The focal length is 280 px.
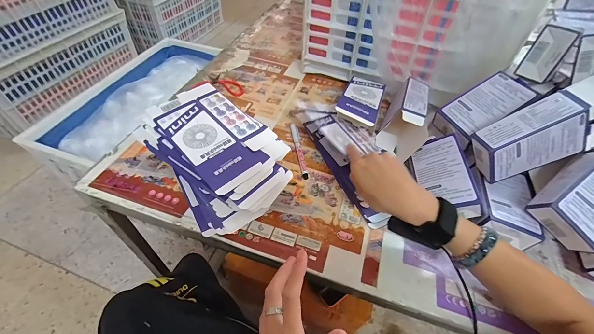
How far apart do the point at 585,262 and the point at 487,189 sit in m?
0.15

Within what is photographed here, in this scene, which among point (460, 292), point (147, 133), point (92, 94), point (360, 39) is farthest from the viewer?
point (92, 94)

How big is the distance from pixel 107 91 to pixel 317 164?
1.08 metres

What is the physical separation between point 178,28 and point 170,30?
0.315 feet

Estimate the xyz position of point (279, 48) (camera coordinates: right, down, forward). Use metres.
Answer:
(-0.050, -0.347, 0.804)

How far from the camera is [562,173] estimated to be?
0.41m

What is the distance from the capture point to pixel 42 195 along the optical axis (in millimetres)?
1270

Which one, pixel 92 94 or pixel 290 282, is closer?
pixel 290 282

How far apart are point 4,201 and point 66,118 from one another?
618 millimetres

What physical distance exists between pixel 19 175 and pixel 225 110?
1.52 metres

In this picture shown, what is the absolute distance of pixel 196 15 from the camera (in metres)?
2.23

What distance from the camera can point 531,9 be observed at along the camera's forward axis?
18.46 inches

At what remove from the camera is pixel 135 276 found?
1.02 m

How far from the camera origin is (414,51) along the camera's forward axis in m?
0.58

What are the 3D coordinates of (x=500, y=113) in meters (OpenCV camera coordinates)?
(0.333, -0.088, 0.454)

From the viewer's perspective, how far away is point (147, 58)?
1.32m

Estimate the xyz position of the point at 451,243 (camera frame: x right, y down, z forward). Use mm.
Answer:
(188, 93, 336)

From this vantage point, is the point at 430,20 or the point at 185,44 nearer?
the point at 430,20

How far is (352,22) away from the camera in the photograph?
596 millimetres

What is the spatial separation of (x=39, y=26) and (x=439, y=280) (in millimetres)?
1855

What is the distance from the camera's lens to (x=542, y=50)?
439mm

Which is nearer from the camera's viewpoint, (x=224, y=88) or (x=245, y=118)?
(x=245, y=118)

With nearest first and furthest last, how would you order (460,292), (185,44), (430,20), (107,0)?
(460,292)
(430,20)
(185,44)
(107,0)
